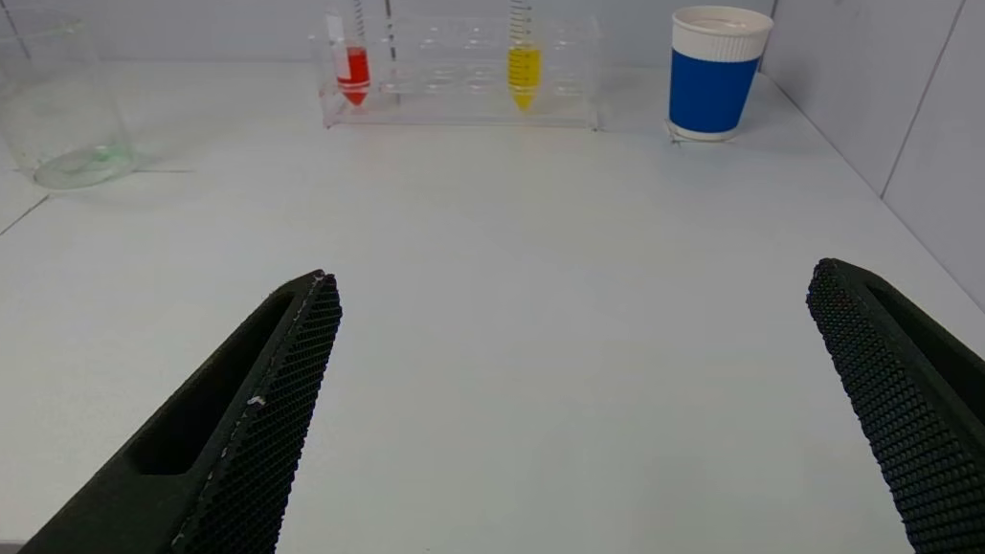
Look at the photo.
1. Length of the blue-and-white paper cup located at <719, 37> (longest side) (centimetres)? Answer in a sentence.
Tip to tip, the blue-and-white paper cup located at <719, 37> measures about 11 centimetres.
2. the blue-and-white paper cup located at <719, 37>, width
Answer in centimetres. Answer in a sentence.
The width across the blue-and-white paper cup located at <719, 37> works out to 6 centimetres.
3. What's the distance from my viewpoint to the blue-and-white paper cup located at <719, 37> (centimetres)? Answer in a sentence.
The estimated depth of the blue-and-white paper cup located at <719, 37> from the camera is 46 centimetres.
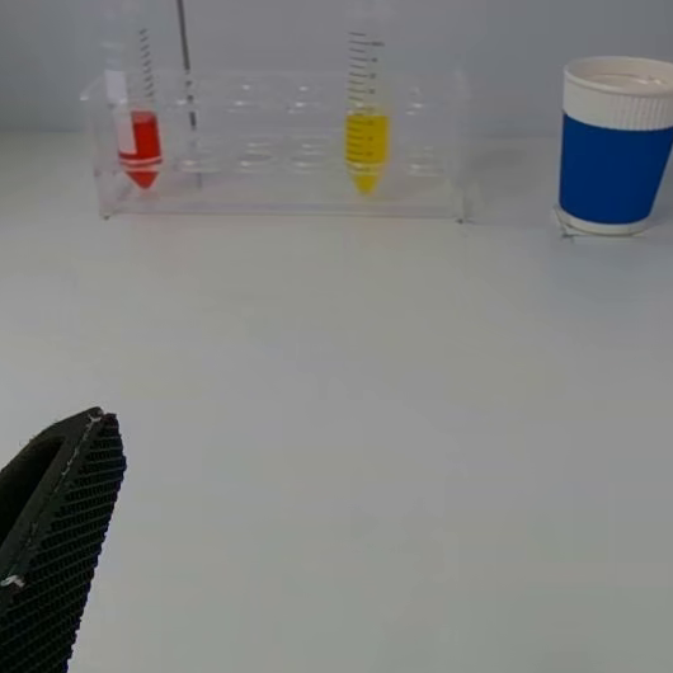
4. What's the distance from my viewpoint to the blue-and-white paper cup located at <626, 93> (centimetres)? Answer in a sentence.
The estimated depth of the blue-and-white paper cup located at <626, 93> from the camera is 46 centimetres.
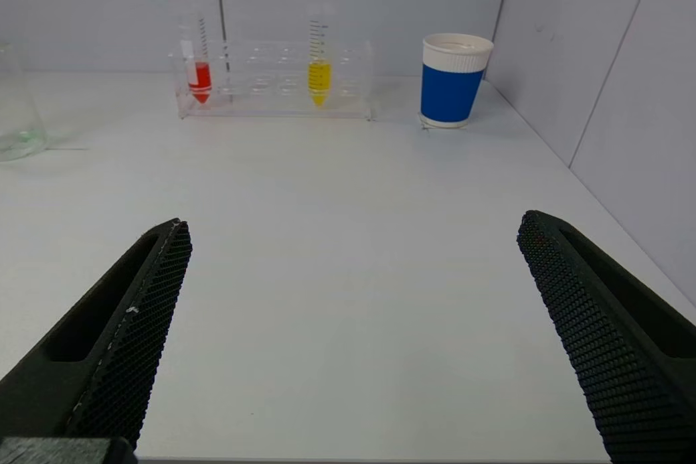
5. What's the distance from my viewpoint to the blue-and-white paper cup located at <456, 54> (centimetres)? Answer in a sentence.
The estimated depth of the blue-and-white paper cup located at <456, 54> from the camera is 46 centimetres.
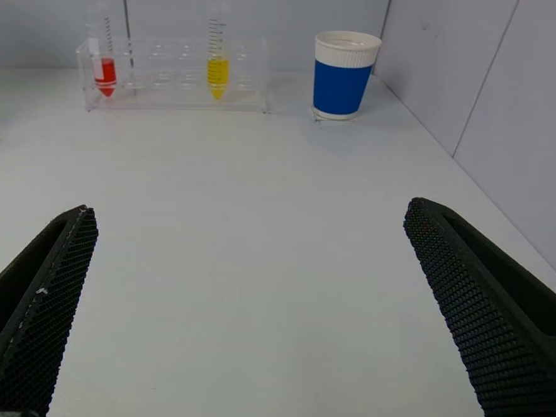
6. What's the distance from my viewpoint to the blue-and-white paper cup located at <346, 51> (centimetres)? Answer in a sentence.
The estimated depth of the blue-and-white paper cup located at <346, 51> from the camera is 46 centimetres.
